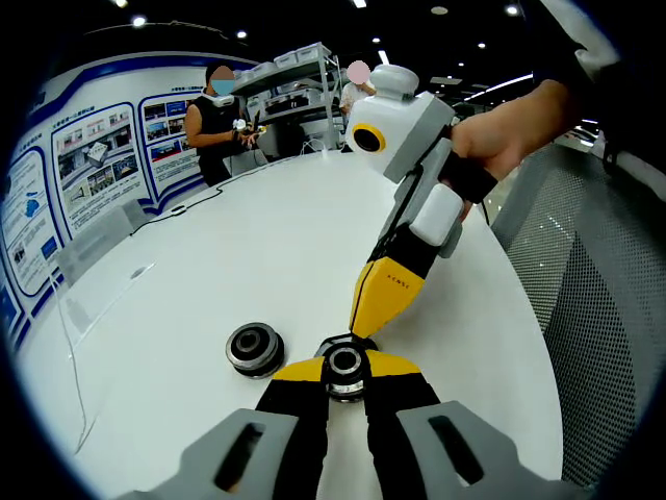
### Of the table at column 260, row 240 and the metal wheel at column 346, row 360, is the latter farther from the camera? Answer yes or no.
No

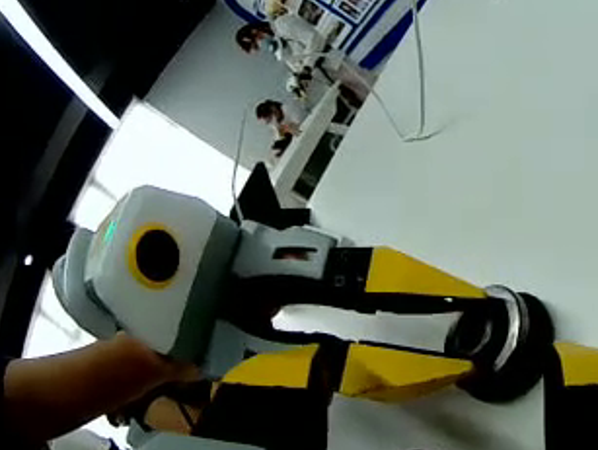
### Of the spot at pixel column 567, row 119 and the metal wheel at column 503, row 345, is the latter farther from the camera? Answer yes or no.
No

